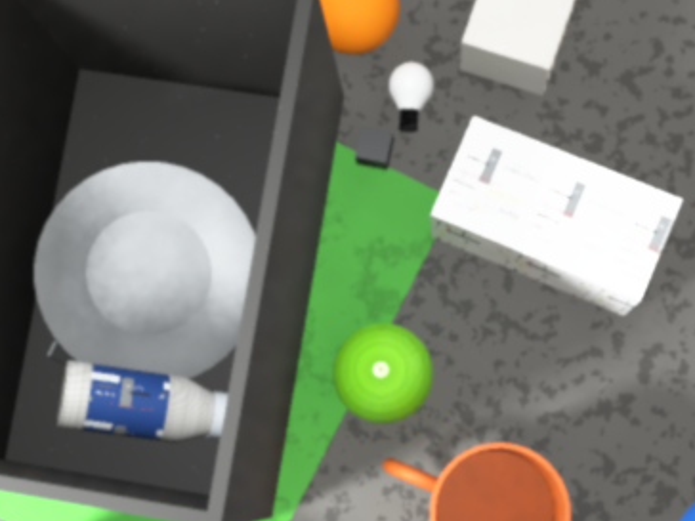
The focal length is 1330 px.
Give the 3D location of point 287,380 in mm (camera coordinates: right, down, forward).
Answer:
(-40, 79, 870)

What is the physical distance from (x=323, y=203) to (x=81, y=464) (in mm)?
248

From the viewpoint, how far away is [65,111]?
3.093 feet

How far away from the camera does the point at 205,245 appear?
873 millimetres

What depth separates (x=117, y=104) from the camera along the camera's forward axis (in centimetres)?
95.5

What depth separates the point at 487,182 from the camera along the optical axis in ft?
2.79

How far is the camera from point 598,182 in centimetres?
84.5

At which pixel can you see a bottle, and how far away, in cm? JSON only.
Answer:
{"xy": [138, 403], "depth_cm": 82.7}

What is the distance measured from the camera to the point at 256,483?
2.620 ft

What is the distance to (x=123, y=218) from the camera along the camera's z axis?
86.3 centimetres

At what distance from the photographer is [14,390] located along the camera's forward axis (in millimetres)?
916

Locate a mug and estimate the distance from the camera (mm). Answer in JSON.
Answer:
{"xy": [495, 510], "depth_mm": 890}

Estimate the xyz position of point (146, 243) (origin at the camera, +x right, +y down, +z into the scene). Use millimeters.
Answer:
(-132, -11, 867)
